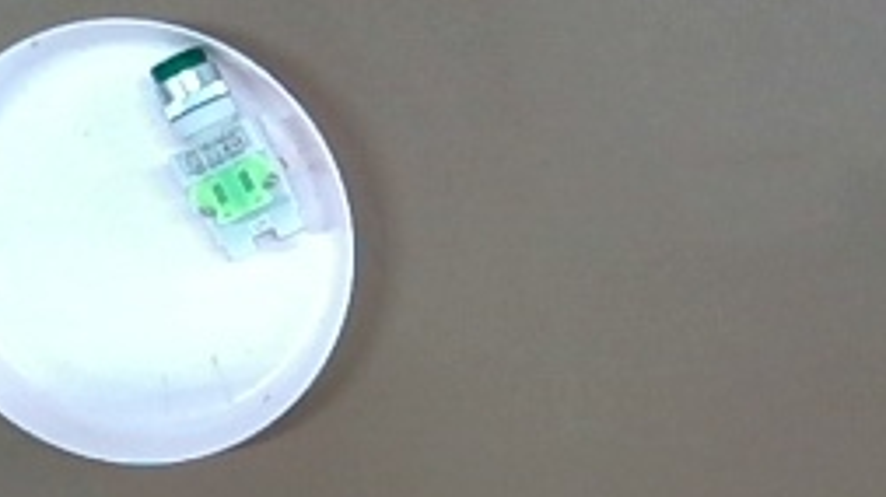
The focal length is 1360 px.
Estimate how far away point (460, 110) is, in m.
0.560
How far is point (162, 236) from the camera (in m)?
0.572
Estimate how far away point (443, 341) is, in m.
0.581
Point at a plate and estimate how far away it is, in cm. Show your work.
Position in the image: (96, 309)
Opposite edges: (131, 19), (131, 463)
Size in the image = 463 − 19 = 444 px
True size ≈ 18.5 cm
Distance from the camera = focal length × true size ÷ size in the image = 1360 × 18.5 ÷ 444 = 56.7 cm
